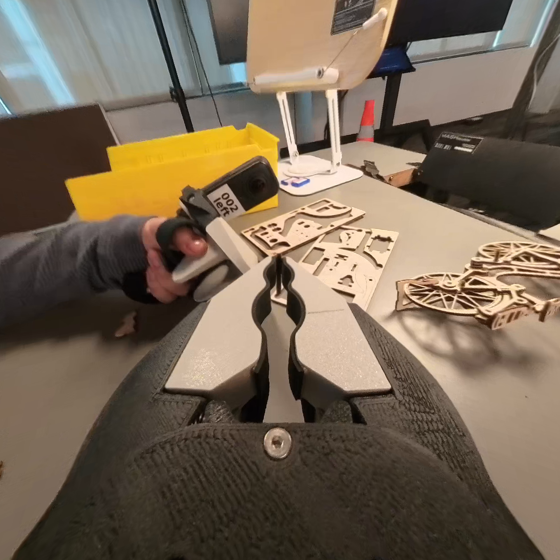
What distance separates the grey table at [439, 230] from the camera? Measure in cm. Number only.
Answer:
30.1
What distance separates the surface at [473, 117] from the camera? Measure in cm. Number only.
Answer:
339.1
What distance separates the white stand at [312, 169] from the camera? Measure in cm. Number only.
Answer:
51.2
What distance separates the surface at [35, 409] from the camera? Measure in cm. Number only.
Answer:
18.1
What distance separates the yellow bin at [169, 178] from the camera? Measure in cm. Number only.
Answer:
32.3
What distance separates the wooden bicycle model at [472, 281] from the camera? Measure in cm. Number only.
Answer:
20.6
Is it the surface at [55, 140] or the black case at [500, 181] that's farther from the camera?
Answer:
surface at [55, 140]
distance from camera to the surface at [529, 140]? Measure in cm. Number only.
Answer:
261.0
